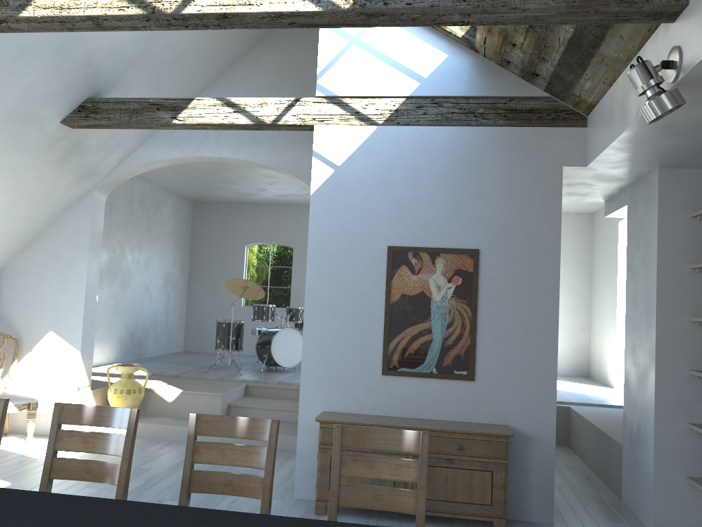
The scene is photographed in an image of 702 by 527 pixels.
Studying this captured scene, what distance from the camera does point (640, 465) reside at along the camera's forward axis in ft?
16.0

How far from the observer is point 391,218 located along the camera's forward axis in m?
5.00

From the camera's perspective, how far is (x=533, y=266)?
481 cm

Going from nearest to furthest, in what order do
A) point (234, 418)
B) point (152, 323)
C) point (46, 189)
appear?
1. point (234, 418)
2. point (46, 189)
3. point (152, 323)

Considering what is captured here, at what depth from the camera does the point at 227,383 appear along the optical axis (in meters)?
8.01

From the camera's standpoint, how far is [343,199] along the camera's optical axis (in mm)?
5065

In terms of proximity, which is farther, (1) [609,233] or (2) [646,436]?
(1) [609,233]

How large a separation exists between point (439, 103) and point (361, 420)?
2628 mm

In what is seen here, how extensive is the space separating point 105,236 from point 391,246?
5.57 meters

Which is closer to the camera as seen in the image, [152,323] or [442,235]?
[442,235]

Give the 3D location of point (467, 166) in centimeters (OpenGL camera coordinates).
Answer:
(95, 79, -494)

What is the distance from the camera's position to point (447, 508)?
4.44 m

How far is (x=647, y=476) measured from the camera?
4.70 meters

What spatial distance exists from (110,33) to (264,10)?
8.06 feet

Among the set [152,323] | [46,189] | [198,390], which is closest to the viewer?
[46,189]

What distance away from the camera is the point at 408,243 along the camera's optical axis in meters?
4.96

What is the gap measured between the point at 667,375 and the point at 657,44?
2527 millimetres

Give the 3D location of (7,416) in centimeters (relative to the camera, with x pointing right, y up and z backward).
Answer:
(-369, -165, -654)

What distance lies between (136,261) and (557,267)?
720cm

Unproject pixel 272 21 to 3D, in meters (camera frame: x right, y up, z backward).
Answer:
(-0.42, 1.31, -3.29)

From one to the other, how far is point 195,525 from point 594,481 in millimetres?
4807

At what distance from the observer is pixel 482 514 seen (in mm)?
4414

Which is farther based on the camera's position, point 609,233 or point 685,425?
point 609,233
